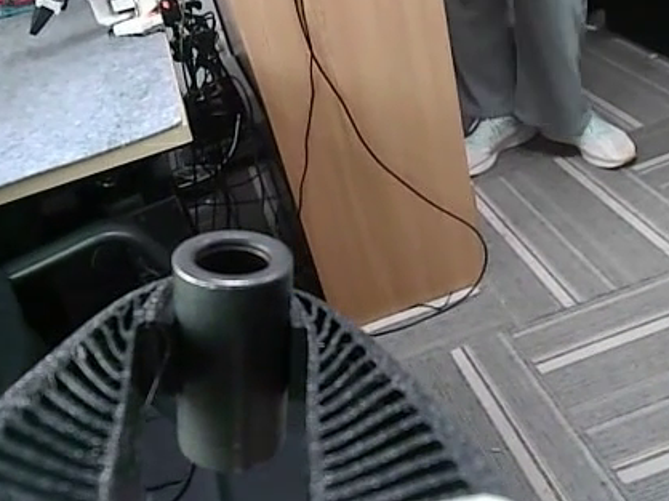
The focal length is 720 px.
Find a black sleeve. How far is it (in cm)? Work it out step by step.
Position in the image: (234, 352)
Opposite edges: (220, 472), (236, 231)
Apparent size = √((236 − 220)² + (472 − 231)²) = 242 px
Physical size ≈ 4.4 cm
Depth = focal length × physical size ÷ apparent size = 720 × 4.4 ÷ 242 = 13.1 cm
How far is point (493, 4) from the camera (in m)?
1.42
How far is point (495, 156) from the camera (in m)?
1.62
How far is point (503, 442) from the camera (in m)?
1.09
